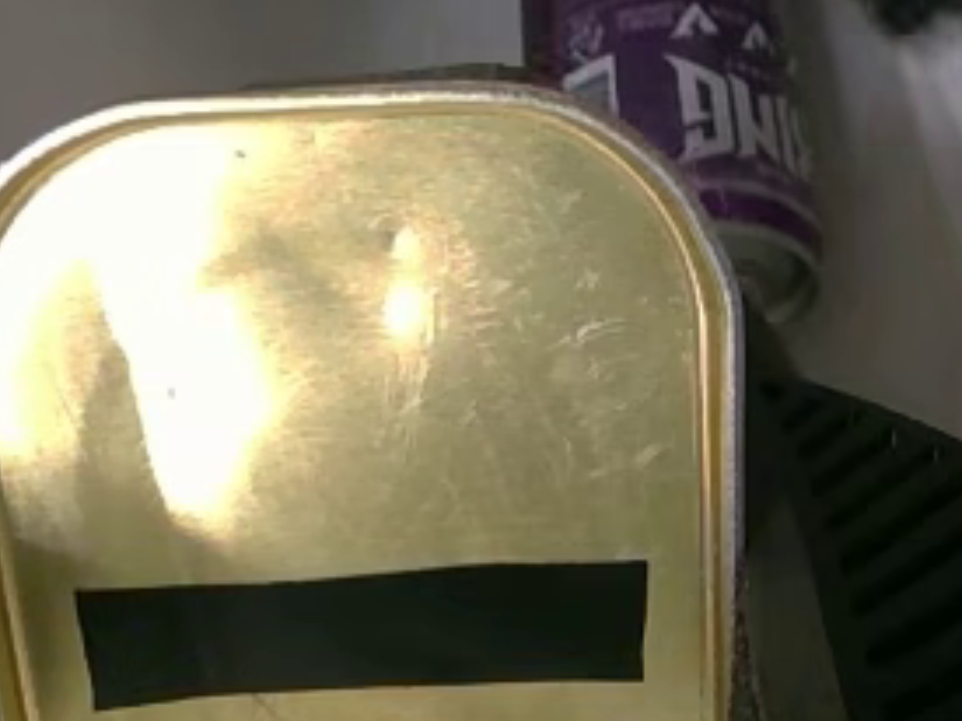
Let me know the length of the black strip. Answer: around 40 millimeters
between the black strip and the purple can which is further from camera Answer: the purple can
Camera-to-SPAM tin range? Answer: around 94 millimeters
